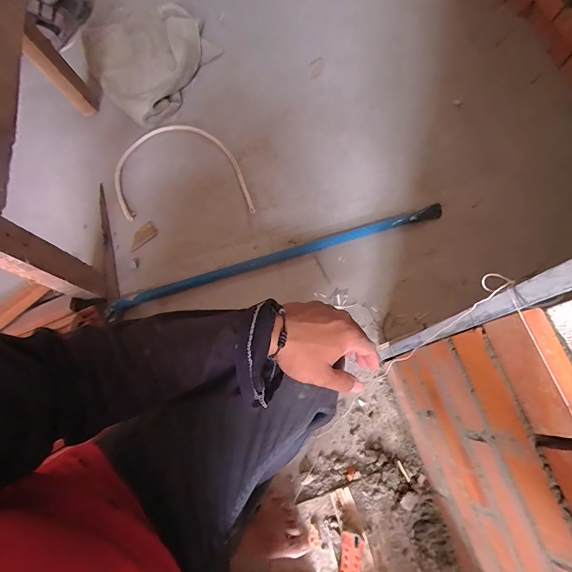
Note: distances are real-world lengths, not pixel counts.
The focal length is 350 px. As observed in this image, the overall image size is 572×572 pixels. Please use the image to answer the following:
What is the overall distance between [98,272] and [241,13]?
0.909 m

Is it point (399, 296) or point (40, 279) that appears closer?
point (40, 279)

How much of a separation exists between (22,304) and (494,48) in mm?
1374

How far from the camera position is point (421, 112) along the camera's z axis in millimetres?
940

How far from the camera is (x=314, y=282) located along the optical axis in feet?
2.496

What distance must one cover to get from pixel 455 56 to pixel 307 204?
667 millimetres

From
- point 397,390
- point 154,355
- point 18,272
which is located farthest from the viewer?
point 397,390

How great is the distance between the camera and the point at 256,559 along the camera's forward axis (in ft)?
1.848

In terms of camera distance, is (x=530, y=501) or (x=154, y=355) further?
(x=530, y=501)

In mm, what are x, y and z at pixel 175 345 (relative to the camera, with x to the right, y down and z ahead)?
(-103, 55, 327)

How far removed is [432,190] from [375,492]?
26.19 inches

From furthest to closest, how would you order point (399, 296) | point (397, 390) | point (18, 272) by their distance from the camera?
point (399, 296) → point (397, 390) → point (18, 272)

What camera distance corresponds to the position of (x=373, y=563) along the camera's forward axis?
1.935 ft

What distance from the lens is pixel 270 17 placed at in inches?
44.19

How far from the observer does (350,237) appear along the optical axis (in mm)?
786

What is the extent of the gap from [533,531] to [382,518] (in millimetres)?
294

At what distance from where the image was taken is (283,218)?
818 millimetres

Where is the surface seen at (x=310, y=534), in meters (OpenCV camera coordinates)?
(0.042, 0.427, 0.601)

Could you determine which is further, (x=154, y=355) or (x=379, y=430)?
(x=379, y=430)

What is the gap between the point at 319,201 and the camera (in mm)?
832

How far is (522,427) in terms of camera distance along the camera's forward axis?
1.137ft

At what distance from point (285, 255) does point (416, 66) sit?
0.712 metres

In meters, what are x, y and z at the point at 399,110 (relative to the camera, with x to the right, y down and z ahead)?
(0.306, -0.473, 0.940)
